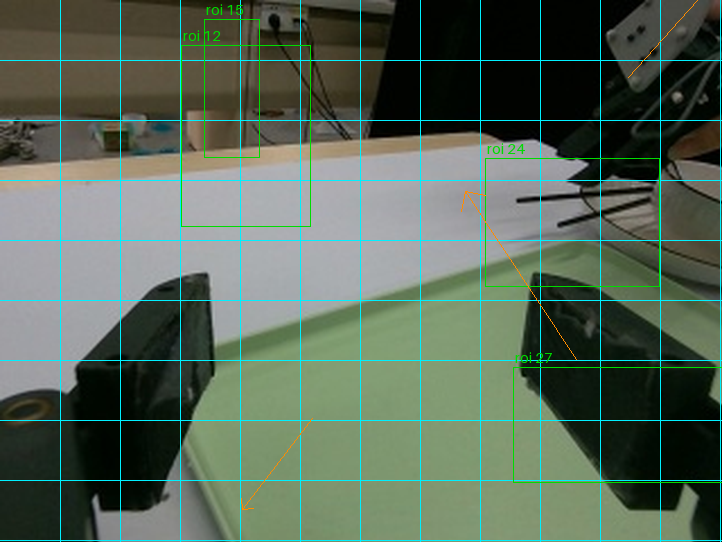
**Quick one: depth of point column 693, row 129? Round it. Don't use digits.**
thirty-six centimetres

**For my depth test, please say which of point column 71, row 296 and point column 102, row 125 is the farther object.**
point column 102, row 125

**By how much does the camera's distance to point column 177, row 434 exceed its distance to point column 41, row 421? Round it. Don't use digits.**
two centimetres

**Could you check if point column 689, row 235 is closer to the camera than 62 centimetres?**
yes

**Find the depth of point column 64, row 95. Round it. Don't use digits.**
one hundred thirty-eight centimetres

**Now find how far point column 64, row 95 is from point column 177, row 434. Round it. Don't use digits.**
one hundred sixty-four centimetres

